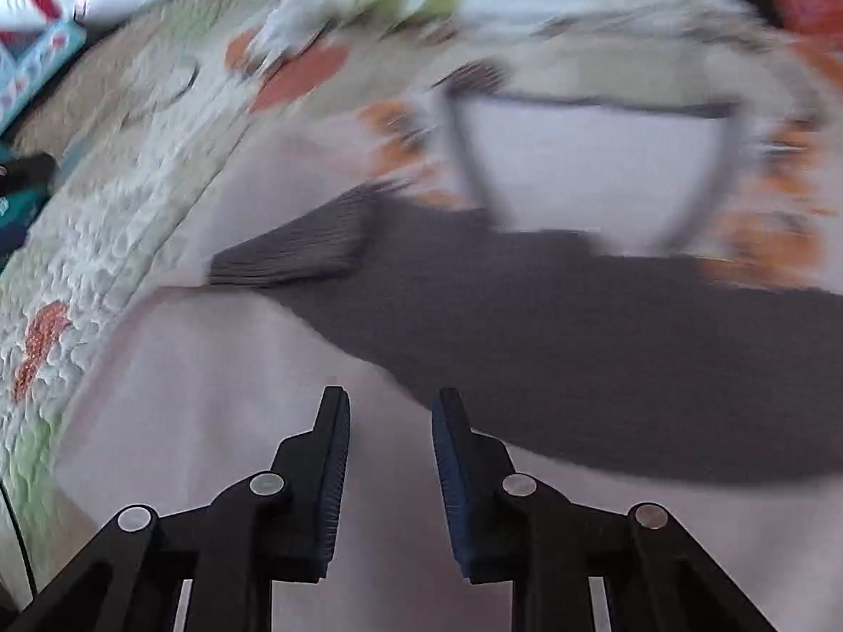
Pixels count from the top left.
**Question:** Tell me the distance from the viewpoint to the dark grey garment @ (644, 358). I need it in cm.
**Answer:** Approximately 13.7 centimetres

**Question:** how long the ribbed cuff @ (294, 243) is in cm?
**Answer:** Approximately 7.9 centimetres

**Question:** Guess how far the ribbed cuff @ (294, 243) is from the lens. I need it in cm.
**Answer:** Approximately 20.8 centimetres

